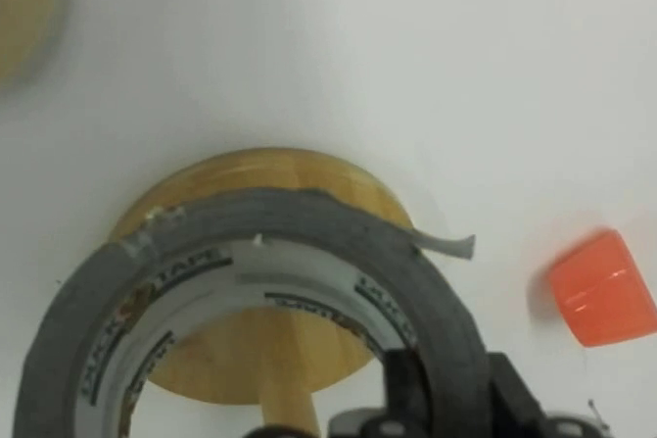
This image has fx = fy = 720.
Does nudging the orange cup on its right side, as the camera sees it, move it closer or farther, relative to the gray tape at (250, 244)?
closer
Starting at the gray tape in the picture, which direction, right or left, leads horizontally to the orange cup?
right
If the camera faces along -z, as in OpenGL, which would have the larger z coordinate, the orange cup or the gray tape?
the gray tape
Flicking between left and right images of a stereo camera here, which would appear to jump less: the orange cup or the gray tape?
the orange cup
